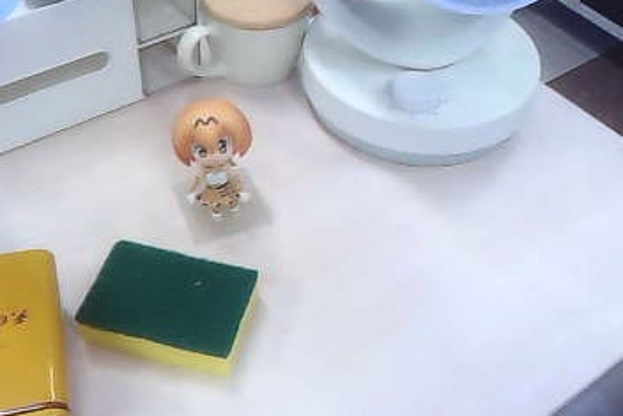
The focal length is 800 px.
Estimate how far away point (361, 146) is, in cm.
66.9
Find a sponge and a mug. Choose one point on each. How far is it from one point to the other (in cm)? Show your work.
Sponge: at (174, 308), depth ~ 52.1 cm
Mug: at (245, 43), depth ~ 69.0 cm
Gap across the image ~ 19.9 cm
Depth gap = 69.0 - 52.1 = 16.9 cm
Straight-line distance = sqrt(gap across the image**2 + depth gap**2) = sqrt(19.9**2 + 16.9**2) = 26.1 cm
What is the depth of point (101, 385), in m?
0.512
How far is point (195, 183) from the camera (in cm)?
58.6
